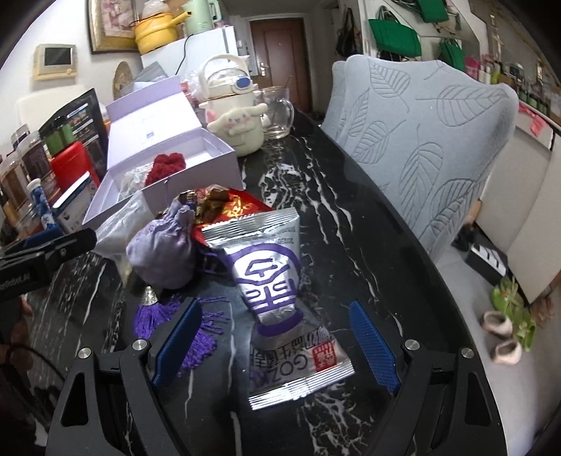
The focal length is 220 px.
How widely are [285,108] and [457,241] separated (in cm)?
133.7

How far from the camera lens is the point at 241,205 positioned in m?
0.184

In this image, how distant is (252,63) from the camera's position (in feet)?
8.920

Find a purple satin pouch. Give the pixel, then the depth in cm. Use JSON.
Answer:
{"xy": [163, 249], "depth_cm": 15.6}

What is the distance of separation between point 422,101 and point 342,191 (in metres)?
0.254

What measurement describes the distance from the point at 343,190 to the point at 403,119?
0.223m

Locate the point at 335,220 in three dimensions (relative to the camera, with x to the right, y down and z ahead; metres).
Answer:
(0.062, -0.020, 0.220)

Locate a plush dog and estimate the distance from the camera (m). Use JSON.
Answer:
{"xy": [238, 126], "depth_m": 0.304}

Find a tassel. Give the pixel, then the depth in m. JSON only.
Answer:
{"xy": [202, 345], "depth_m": 0.139}

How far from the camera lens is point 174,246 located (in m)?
0.159

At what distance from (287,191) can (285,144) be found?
0.176 metres

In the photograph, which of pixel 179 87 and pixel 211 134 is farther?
pixel 179 87

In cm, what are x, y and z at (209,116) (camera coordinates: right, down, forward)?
(-11.1, -20.4, 30.4)

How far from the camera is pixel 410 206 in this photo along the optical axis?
0.982 ft

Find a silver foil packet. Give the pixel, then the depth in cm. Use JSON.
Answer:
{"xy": [277, 281], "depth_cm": 11.4}

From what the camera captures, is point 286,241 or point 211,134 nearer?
point 286,241

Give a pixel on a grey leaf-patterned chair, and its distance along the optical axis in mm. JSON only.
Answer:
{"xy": [421, 133], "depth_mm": 268}

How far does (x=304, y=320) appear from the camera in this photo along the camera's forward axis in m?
0.107

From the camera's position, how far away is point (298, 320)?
10.5cm

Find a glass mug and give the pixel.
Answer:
(279, 112)

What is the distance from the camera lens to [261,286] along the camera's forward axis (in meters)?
0.112

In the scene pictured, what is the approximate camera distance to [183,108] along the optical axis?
41.6 cm

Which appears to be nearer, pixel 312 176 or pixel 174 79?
pixel 312 176
